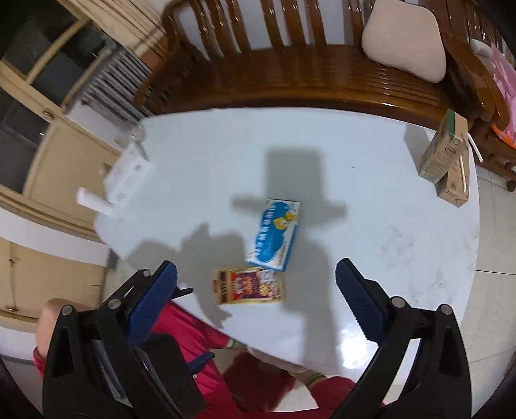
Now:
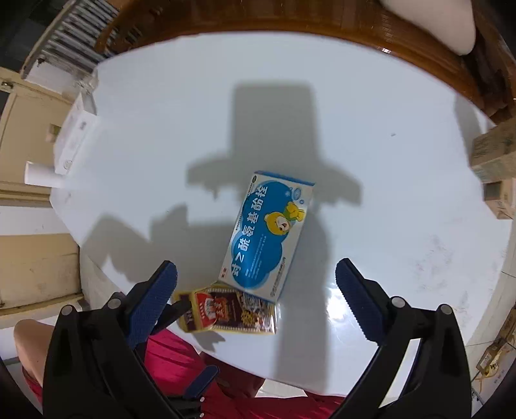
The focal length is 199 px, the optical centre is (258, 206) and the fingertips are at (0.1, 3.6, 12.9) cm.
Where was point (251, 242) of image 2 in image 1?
[267, 235]
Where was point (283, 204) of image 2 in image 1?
[283, 213]
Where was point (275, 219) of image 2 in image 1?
[279, 221]
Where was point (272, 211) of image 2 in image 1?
[278, 217]
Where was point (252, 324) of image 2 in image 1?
[267, 294]
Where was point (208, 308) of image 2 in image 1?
[238, 285]
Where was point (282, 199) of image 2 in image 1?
[283, 210]
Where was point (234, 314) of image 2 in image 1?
[255, 288]
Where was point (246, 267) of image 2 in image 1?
[264, 249]
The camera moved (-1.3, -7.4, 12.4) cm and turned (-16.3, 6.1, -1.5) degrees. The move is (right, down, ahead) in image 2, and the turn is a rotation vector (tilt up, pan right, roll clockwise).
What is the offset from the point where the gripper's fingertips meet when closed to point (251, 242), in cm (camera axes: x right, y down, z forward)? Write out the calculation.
In image 1: (267, 235)
Lens distortion: small
With the camera's turn undone = (267, 235) rotated by (16.3, -6.1, 1.5) degrees = (246, 178)
Shift in y = 178 − 242 = -64 px
Pixels from centre = 178 − 206 = -28 px
Depth = (focal length × move down − pixels from centre × move ahead) ÷ shift = (199 × (-7.4) − (-28) × 12.4) ÷ (-64) = (-1472.6 − (-347.2)) ÷ (-64) = -1125.4 ÷ (-64) = 17.6 cm
Right of the camera = (x − centre x) × depth ÷ focal length = (251 − 258) × 17.6 ÷ 199 = -0.6 cm
Down from the camera = (y − centre y) × depth ÷ focal length = (242 − 206) × 17.6 ÷ 199 = 3.2 cm
Offset = (right, down, depth) − fingertips = (-0.6, 3.2, 17.6) − (0.1, 3.6, 12.9) = (-0.7, -0.4, 4.7) cm
Between the fingers? no
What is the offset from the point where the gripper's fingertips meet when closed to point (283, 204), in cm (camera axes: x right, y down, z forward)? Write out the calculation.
In image 1: (283, 213)
Lens distortion: small
With the camera's turn undone = (283, 213) rotated by (16.3, -6.1, 1.5) degrees = (263, 156)
Shift in y = 156 − 204 = -48 px
Pixels from centre = 156 − 206 = -50 px
Depth = (focal length × move down − pixels from centre × move ahead) ÷ shift = (199 × (-7.4) − (-50) × 12.4) ÷ (-48) = (-1472.6 − (-620)) ÷ (-48) = -852.6 ÷ (-48) = 17.8 cm
Right of the camera = (x − centre x) × depth ÷ focal length = (283 − 258) × 17.8 ÷ 199 = 2.2 cm
Down from the camera = (y − centre y) × depth ÷ focal length = (204 − 206) × 17.8 ÷ 199 = -0.2 cm
Offset = (right, down, depth) − fingertips = (2.2, -0.2, 17.8) − (0.1, 3.6, 12.9) = (2.1, -3.8, 4.9) cm
Between the fingers? no
